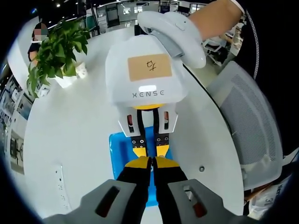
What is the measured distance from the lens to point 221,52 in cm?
142.7

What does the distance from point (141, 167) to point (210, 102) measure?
325mm

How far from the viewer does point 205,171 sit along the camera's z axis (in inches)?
7.68

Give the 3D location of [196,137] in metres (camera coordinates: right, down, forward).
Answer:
(0.121, 0.070, 0.244)

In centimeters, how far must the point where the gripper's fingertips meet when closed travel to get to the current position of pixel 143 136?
4.0

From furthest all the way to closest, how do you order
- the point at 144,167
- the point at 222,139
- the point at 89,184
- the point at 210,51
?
1. the point at 210,51
2. the point at 222,139
3. the point at 89,184
4. the point at 144,167

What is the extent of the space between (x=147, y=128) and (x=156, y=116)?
0.072 m

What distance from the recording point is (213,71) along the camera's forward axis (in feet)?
5.142

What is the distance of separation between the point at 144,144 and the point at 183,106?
0.197 m

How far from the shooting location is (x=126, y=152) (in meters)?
0.227

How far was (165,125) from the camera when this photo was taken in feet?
0.465

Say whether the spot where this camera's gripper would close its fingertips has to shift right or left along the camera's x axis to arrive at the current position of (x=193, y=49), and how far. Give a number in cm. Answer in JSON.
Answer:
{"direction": "right", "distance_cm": 2.6}

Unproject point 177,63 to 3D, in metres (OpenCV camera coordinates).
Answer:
(0.018, -0.035, 0.062)

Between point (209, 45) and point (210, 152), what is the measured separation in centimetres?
212.7

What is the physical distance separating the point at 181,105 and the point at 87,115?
12.21 inches

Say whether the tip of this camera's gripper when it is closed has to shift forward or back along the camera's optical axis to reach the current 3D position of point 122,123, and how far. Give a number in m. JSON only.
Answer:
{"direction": "forward", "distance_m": 0.021}

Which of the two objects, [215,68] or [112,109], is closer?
[112,109]

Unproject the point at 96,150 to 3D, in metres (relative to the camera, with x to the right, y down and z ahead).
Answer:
(-0.152, 0.105, 0.228)

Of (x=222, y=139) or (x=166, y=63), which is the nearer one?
(x=166, y=63)

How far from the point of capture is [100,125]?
0.872 ft

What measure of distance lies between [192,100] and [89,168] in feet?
1.238

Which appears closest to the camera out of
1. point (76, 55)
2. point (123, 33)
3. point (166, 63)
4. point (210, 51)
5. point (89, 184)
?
point (166, 63)

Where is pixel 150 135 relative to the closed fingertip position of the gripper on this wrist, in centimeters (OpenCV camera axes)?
(-0.6, -0.3, 11.6)

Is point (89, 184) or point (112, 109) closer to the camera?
point (89, 184)

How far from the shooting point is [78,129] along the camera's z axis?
25.7 centimetres

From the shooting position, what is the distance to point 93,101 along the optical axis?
313mm

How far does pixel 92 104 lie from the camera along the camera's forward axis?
307 mm
